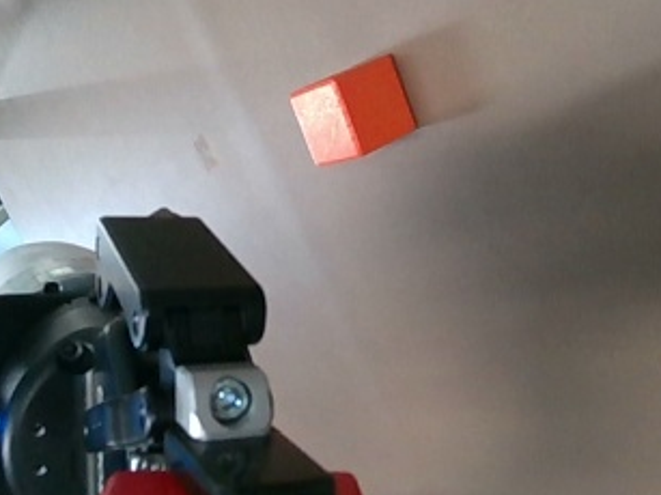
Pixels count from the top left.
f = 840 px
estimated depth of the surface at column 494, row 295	54 centimeters
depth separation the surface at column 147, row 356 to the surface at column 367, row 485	59 centimeters
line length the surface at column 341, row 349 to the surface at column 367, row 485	15 centimeters
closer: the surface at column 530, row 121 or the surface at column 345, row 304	the surface at column 530, row 121
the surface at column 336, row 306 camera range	69 centimeters
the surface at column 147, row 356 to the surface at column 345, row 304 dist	49 centimeters
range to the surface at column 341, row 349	71 centimeters
